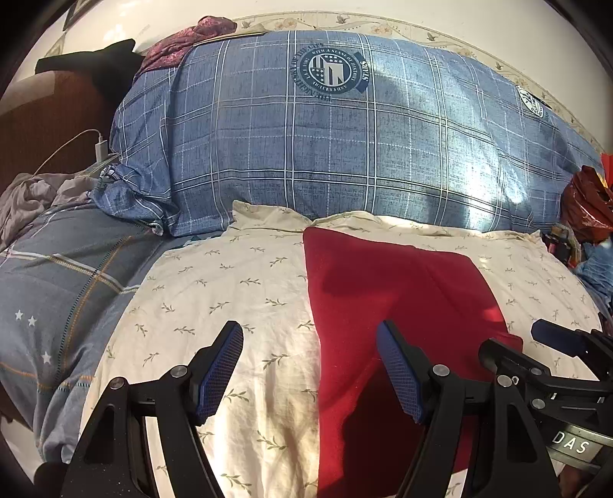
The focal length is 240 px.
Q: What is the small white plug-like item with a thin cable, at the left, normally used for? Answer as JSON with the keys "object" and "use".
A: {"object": "white charger", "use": "charging electronic devices"}
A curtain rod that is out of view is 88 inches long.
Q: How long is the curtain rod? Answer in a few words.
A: 88 inches
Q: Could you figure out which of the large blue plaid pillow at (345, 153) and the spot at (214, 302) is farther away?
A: Farther: the large blue plaid pillow
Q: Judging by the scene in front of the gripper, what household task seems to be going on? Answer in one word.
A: Tidying
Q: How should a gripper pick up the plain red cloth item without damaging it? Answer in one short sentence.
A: Pinch it gently by an edge and lift slowly so the fabric doesn't snag or tear.
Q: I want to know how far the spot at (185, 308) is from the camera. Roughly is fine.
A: About 10in from the camera.
